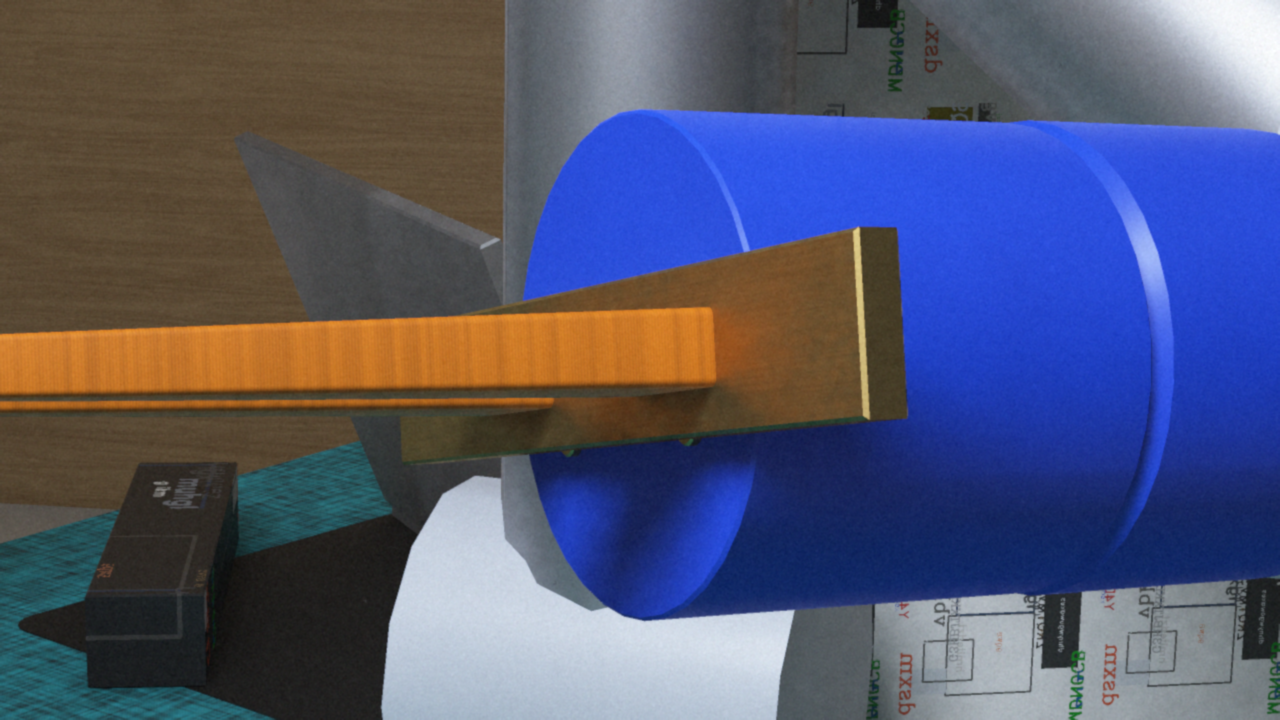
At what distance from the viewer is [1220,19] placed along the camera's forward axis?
0.428 meters

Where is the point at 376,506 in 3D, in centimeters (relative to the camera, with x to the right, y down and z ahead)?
(-12.5, 7.0, 118.4)

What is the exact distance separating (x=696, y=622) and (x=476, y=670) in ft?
0.176

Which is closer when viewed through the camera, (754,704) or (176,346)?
(176,346)

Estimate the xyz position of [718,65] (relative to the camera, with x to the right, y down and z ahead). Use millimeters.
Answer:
(17, -65, 547)

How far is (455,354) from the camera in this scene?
11.52 inches

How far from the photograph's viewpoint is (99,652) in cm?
92.7

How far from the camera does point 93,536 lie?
1.127m

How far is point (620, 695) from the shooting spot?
563 millimetres

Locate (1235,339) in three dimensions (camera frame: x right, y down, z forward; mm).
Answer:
(82, -3, 341)

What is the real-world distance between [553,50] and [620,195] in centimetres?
21.9

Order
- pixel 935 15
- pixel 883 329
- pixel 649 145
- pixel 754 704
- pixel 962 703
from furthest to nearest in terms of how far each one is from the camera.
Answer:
pixel 962 703 > pixel 754 704 > pixel 935 15 > pixel 649 145 > pixel 883 329

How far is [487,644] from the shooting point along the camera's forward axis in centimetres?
57.4

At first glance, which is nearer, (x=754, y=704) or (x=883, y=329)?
(x=883, y=329)

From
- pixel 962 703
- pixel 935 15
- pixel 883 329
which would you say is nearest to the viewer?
pixel 883 329

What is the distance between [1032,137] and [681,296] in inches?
2.67

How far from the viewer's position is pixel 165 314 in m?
4.225

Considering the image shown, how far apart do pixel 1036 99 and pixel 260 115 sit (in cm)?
374.9

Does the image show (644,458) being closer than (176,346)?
No

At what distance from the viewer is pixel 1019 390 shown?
1.064 feet

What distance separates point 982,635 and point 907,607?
0.91 inches

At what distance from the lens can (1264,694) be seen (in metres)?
0.692

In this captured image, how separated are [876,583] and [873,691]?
1.128 feet
